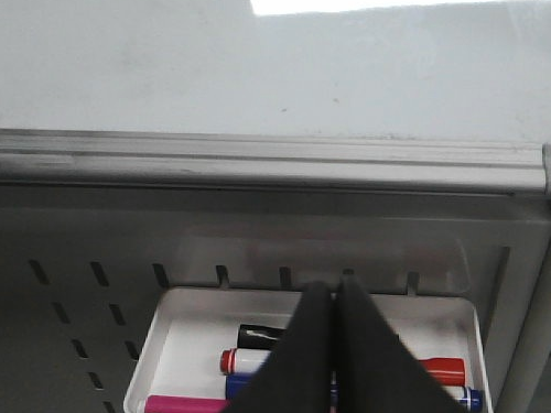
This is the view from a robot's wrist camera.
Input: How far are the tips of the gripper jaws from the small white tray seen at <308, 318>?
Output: 2.4cm.
